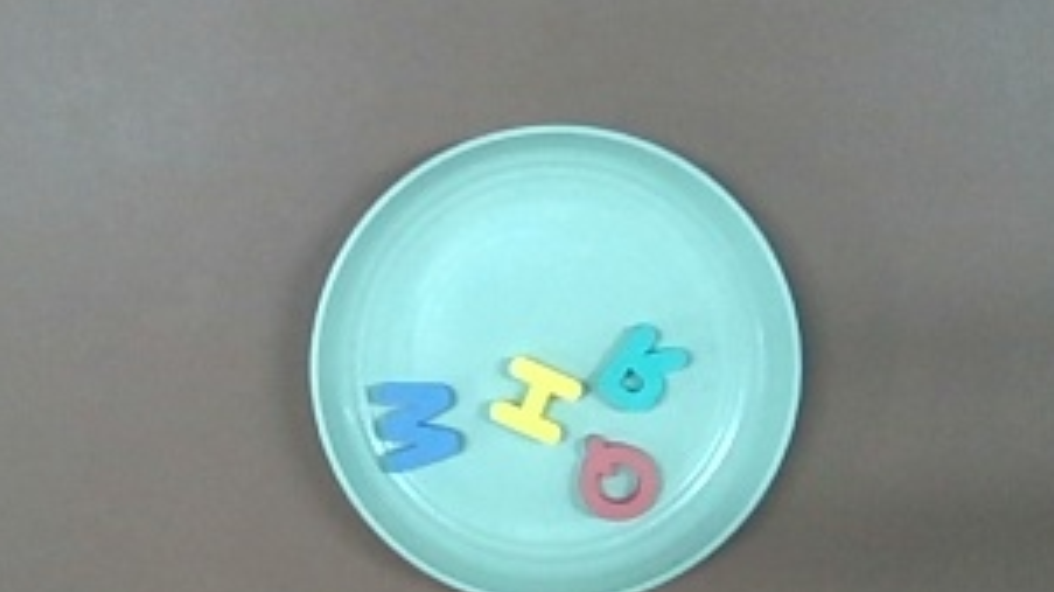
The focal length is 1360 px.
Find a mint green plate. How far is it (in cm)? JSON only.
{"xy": [572, 250], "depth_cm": 56.8}
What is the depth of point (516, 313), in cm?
57.4
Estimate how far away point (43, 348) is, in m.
0.594
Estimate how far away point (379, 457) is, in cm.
57.8
